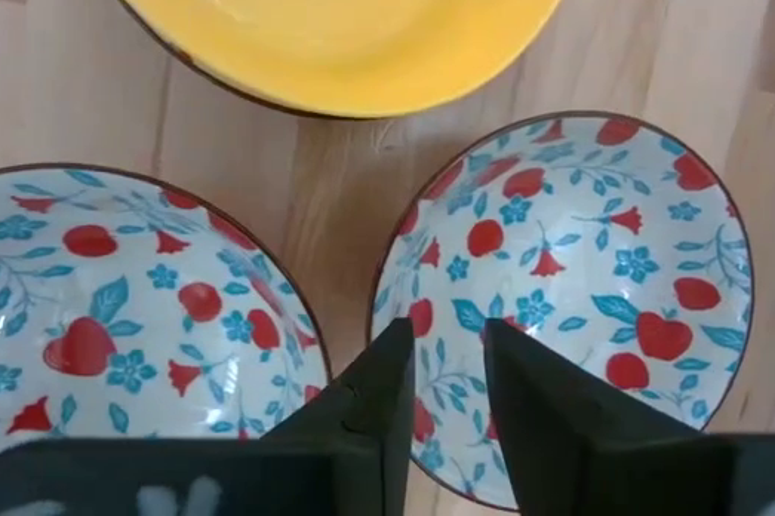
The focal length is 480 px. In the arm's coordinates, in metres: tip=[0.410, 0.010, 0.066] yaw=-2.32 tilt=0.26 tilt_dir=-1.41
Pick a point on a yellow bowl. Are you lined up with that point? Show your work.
Yellow bowl: pixel (294, 46)
Spot straight below the gripper: (413, 288)
Offset right in the picture: about -0.037 m
Offset up in the picture: about 0.078 m
Picture right, in the arm's axes = (cos(yaw), sin(yaw)) = (cos(-2.32), sin(-2.32)) = (-0.681, -0.732)
Picture up, in the arm's axes = (-sin(yaw), cos(yaw)) = (0.732, -0.681)
Move = offset right * picture right + offset up * picture up = -0.037 * (-0.681, -0.732) + 0.078 * (0.732, -0.681) = (0.082, -0.026) m
New position = tip + move = (0.410, 0.010) + (0.082, -0.026) = (0.492, -0.016) m
Length of the move = sqrt(0.082^2 + (-0.026)^2) = 0.086 m
Lined up (within 0.02 m)? 0.086 >= 0.02, so no
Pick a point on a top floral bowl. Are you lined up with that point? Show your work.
Top floral bowl: pixel (571, 236)
Spot straight below the gripper: (413, 288)
Offset right in the picture: about 0.063 m
Offset up in the picture: about 0.015 m
Picture right, in the arm's axes = (cos(yaw), sin(yaw)) = (cos(-2.32), sin(-2.32)) = (-0.681, -0.732)
Picture up, in the arm's axes = (-sin(yaw), cos(yaw)) = (0.732, -0.681)
Move = offset right * picture right + offset up * picture up = 0.063 * (-0.681, -0.732) + 0.015 * (0.732, -0.681) = (-0.032, -0.056) m
New position = tip + move = (0.410, 0.010) + (-0.032, -0.056) = (0.378, -0.046) m
Length of the move = sqrt((-0.032)^2 + (-0.056)^2) = 0.064 m
Lined up (within 0.02 m)? 0.064 >= 0.02, so no
